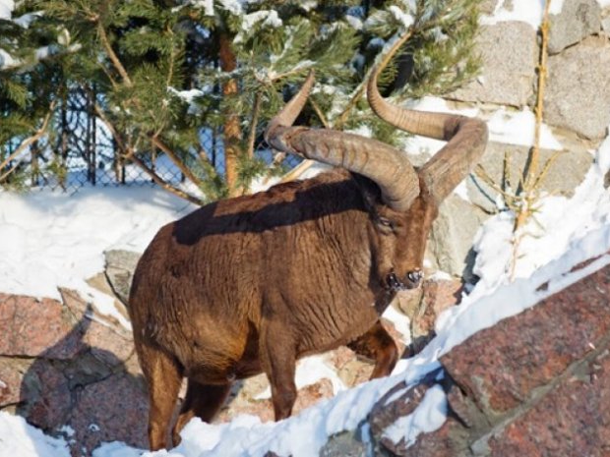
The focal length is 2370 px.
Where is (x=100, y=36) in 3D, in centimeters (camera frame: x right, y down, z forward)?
(-161, -151, 1874)

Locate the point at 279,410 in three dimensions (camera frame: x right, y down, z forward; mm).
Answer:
(-138, 1004, 13089)

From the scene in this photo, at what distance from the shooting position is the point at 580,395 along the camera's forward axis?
7985 millimetres

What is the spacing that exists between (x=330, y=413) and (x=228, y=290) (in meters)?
4.88

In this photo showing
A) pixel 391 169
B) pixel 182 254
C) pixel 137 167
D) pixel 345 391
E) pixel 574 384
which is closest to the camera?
pixel 574 384

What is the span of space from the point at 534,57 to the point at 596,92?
679 mm

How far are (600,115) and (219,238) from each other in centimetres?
681

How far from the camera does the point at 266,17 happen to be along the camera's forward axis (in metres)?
18.6

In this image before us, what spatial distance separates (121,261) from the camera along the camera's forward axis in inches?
770

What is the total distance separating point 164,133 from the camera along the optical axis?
63.9 feet

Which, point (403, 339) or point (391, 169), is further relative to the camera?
point (403, 339)

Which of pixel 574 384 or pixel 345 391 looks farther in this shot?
pixel 345 391

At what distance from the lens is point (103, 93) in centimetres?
2040

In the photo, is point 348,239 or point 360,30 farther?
point 360,30

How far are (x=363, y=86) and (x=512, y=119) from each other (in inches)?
75.1

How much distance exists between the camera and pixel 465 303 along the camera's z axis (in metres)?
18.8

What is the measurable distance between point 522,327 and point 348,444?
0.99m

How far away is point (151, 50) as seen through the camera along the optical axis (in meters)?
20.3

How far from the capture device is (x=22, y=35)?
2019cm

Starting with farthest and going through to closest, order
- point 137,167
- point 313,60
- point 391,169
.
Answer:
point 137,167, point 313,60, point 391,169

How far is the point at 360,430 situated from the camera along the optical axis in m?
8.93

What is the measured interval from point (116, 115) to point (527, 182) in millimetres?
3538

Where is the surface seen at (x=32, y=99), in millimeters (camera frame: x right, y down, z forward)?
(-2401, -1138, 20968)
